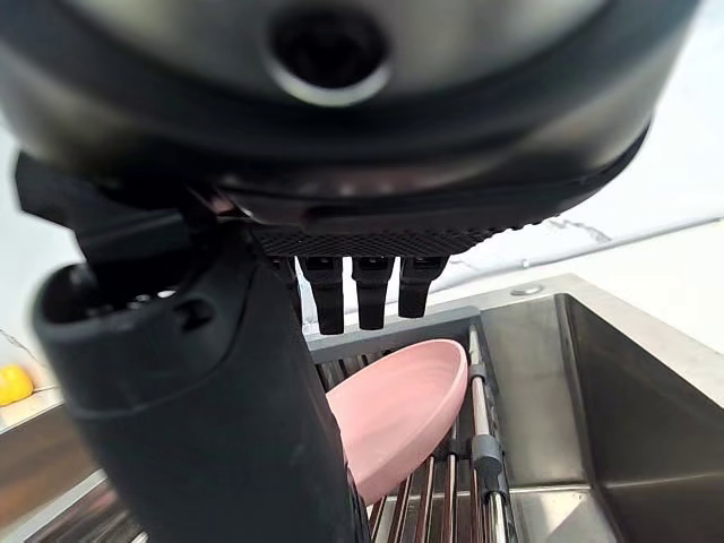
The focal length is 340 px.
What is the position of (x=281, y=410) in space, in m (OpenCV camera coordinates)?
(-0.015, 0.023, 0.062)

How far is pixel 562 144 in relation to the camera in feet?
0.174

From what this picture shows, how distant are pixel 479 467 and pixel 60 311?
15.8 cm

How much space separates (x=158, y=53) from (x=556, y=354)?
337 millimetres

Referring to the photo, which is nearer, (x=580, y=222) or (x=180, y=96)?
(x=180, y=96)

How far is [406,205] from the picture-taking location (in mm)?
60

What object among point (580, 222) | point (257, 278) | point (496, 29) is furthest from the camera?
point (580, 222)

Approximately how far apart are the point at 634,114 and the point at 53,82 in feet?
0.264

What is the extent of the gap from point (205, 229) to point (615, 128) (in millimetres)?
67

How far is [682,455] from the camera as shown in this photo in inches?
6.04

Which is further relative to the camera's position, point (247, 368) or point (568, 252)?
point (568, 252)

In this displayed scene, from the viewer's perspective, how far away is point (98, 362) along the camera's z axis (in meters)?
0.046

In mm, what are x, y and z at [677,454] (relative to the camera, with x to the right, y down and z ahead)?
(149, 80, 158)

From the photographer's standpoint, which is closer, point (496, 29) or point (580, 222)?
point (496, 29)

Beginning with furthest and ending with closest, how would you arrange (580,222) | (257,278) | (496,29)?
(580,222) > (257,278) > (496,29)

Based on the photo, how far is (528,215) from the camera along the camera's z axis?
6.4 centimetres

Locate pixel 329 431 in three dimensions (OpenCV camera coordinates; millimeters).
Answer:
(-7, 34, 77)

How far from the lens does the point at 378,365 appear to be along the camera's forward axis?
319 millimetres

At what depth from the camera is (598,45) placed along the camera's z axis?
4.2 cm

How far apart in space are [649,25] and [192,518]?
98mm

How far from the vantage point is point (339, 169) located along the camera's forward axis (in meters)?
0.052

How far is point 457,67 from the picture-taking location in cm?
4.4

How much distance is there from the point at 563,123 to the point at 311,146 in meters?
0.038
